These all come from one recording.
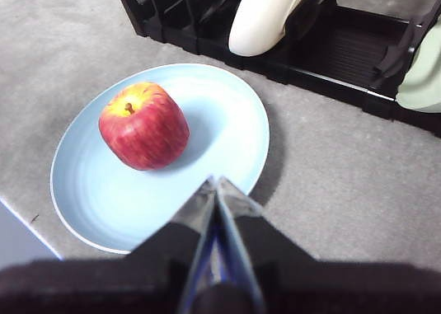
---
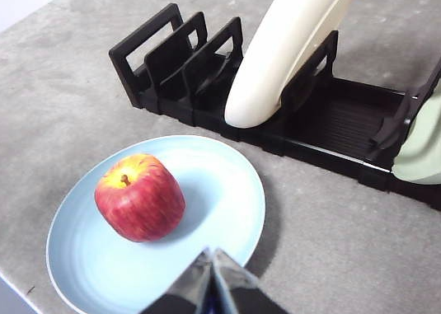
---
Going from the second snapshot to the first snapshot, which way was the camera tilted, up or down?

down

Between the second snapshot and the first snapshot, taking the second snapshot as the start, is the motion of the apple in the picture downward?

no

